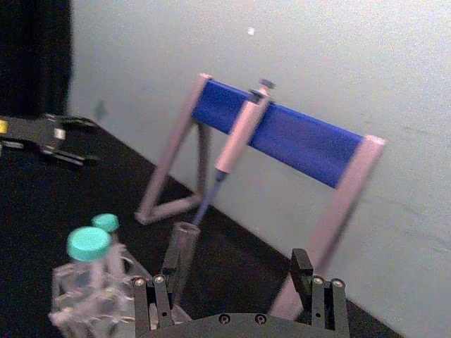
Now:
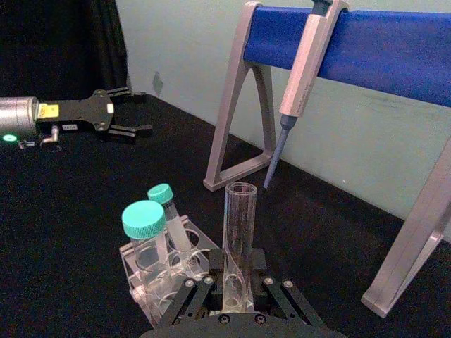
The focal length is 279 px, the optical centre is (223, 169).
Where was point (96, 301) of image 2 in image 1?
[11, 325]
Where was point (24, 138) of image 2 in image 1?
out of view
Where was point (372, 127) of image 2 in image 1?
[283, 188]
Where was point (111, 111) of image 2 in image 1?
[61, 137]
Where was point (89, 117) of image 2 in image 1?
[37, 139]
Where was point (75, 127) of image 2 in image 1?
[20, 146]
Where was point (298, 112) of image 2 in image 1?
[230, 169]
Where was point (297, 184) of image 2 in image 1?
[220, 227]
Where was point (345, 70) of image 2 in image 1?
[267, 145]
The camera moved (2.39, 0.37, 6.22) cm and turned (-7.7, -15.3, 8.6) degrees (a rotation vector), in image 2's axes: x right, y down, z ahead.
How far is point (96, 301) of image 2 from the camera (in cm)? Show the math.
Match in image 1: (11, 325)
Lens distortion: small
Without the rotation = (11, 325) rotated by (7.7, 15.3, -8.6) degrees = (136, 282)
Shift in x = 136 - 96 = 40 px
Pixels from centre = 136 - 223 = -87 px
Depth = (focal length * move right - pixels from centre * move ahead) / shift = (279 * 2.39 - (-87) * 6.22) / 40 = (666.81 - (-541.14)) / 40 = 1207.95 / 40 = 30.2 cm
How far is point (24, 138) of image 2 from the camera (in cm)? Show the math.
Match in image 1: out of view, so can't triangulate
Estimated depth ≈ 37.4 cm
